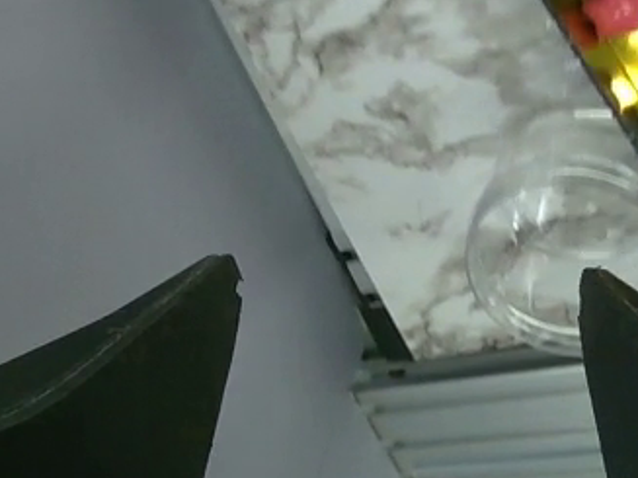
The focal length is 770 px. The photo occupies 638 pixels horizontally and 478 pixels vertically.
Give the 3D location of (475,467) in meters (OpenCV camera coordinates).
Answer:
(0.094, 0.136, 0.458)

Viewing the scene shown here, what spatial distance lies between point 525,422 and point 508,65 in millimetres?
213

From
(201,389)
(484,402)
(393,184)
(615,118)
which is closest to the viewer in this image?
(201,389)

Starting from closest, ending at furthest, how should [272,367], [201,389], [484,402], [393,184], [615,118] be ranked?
1. [201,389]
2. [615,118]
3. [393,184]
4. [272,367]
5. [484,402]

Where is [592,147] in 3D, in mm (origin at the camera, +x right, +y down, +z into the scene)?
(116, -39, 312)

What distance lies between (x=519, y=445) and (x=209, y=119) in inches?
9.83

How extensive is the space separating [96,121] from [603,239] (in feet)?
0.732

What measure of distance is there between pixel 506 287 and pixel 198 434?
0.259 metres

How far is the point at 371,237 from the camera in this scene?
38.4 centimetres

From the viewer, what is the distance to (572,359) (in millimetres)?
386

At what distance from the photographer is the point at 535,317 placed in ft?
1.236

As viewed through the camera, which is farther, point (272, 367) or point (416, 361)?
point (416, 361)

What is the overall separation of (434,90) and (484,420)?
20.4cm

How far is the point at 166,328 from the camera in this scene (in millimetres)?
124

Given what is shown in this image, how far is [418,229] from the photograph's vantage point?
1.217 feet

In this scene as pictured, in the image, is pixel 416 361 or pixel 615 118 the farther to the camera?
pixel 416 361

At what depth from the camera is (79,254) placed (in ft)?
0.991

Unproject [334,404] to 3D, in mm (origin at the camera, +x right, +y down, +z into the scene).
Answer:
(10, 91, 433)

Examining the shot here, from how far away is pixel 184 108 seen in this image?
362 millimetres

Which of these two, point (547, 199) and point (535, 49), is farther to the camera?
point (547, 199)

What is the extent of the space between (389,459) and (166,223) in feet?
0.727

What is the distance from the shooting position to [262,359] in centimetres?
38.5

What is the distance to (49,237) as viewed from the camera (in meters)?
0.292
